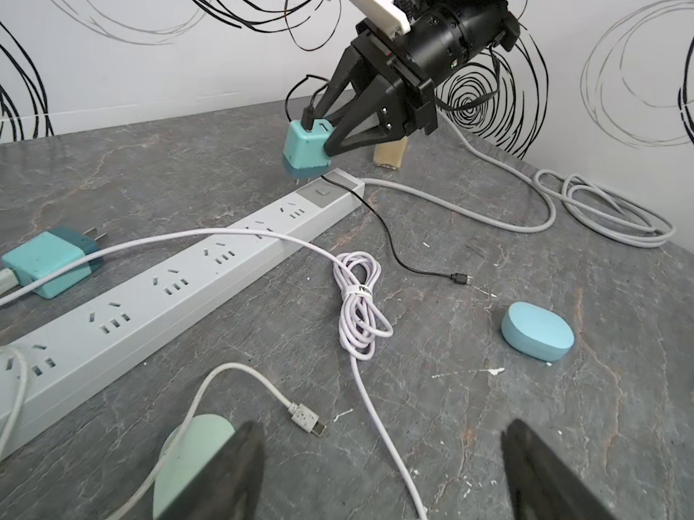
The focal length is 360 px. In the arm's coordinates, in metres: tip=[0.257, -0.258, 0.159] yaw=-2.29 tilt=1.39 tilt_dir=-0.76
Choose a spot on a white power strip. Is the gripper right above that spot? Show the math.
White power strip: at (100, 339)
Going straight down, the gripper lands: below the picture
Offset right in the picture ≈ -0.152 m
Offset up in the picture ≈ 0.093 m
Picture right, in the arm's axes = (cos(yaw), sin(yaw)) = (cos(-2.29), sin(-2.29)) = (-0.659, -0.752)
Picture up, in the arm's axes = (-sin(yaw), cos(yaw)) = (0.752, -0.659)
Move = offset right × picture right + offset up × picture up = -0.152 × (-0.659, -0.752) + 0.093 × (0.752, -0.659) = (0.170, 0.053) m
Target = tip + move = (0.257, -0.258) + (0.170, 0.053) = (0.427, -0.205) m
Length of the move = √(0.170² + 0.053²) = 0.178 m
Lined up (within 0.02 m)? 0.178 ≥ 0.02, so no
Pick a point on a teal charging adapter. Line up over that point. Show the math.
Teal charging adapter: at (307, 161)
Going straight down, the gripper lands: below the picture
Offset right in the picture ≈ -0.054 m
Offset up in the picture ≈ 0.249 m
Picture right, in the arm's axes = (cos(yaw), sin(yaw)) = (cos(-2.29), sin(-2.29)) = (-0.659, -0.752)
Picture up, in the arm's axes = (-sin(yaw), cos(yaw)) = (0.752, -0.659)
Move = offset right × picture right + offset up × picture up = -0.054 × (-0.659, -0.752) + 0.249 × (0.752, -0.659) = (0.223, -0.123) m
Target = tip + move = (0.257, -0.258) + (0.223, -0.123) = (0.480, -0.381) m
Length of the move = √(0.223² + (-0.123)²) = 0.255 m
Lined up already (within 0.02 m)? 0.255 ≥ 0.02, so no
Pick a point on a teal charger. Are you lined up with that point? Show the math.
Teal charger: at (535, 331)
Going straight down, the gripper lands: below the picture
Offset right in the picture ≈ 0.167 m
Offset up in the picture ≈ 0.151 m
Picture right, in the arm's axes = (cos(yaw), sin(yaw)) = (cos(-2.29), sin(-2.29)) = (-0.659, -0.752)
Picture up, in the arm's axes = (-sin(yaw), cos(yaw)) = (0.752, -0.659)
Move = offset right × picture right + offset up × picture up = 0.167 × (-0.659, -0.752) + 0.151 × (0.752, -0.659) = (0.003, -0.225) m
Target = tip + move = (0.257, -0.258) + (0.003, -0.225) = (0.260, -0.483) m
Length of the move = √(0.003² + (-0.225)²) = 0.225 m
Lined up (within 0.02 m)? 0.225 ≥ 0.02, so no
